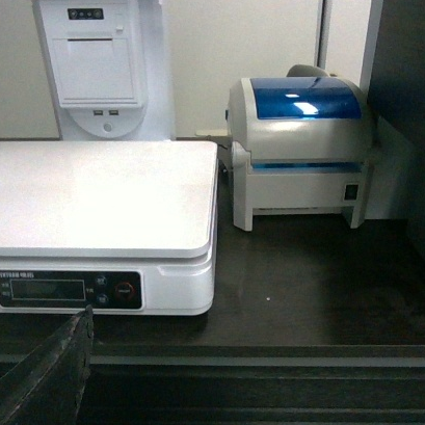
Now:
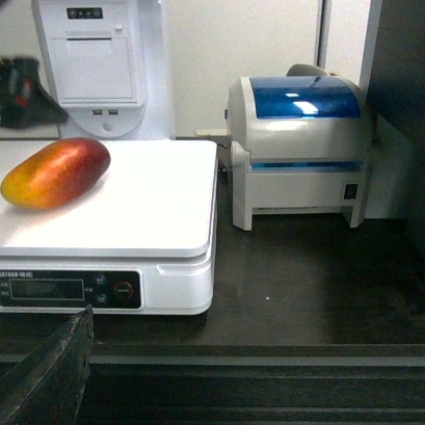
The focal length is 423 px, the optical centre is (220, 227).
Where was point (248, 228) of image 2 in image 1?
[249, 228]
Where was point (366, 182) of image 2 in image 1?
[366, 183]
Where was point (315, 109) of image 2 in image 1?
[315, 110]
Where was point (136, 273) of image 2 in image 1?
[137, 274]
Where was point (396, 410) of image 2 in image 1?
[396, 411]
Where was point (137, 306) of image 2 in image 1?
[138, 306]
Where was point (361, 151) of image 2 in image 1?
[361, 152]
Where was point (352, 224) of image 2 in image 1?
[353, 225]
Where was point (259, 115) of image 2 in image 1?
[259, 116]
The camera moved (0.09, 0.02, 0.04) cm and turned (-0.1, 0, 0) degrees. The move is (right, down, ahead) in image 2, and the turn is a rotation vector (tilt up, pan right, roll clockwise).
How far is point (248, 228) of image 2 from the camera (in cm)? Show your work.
Match in image 1: (249, 228)
Lens distortion: small
With the camera's turn undone = (249, 228) rotated by (0.1, 0, 0) degrees = (249, 227)
Parallax in x = 249 - 248 = 1 px, too small to triangulate
Estimated depth ≈ 56.4 cm
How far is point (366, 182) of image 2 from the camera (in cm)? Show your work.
Match in image 1: (366, 183)
Lens distortion: small
With the camera's turn undone = (366, 183) rotated by (0.1, 0, 0) degrees = (366, 182)
Parallax in x = 366 - 366 = 0 px, too small to triangulate
Estimated depth ≈ 53.0 cm
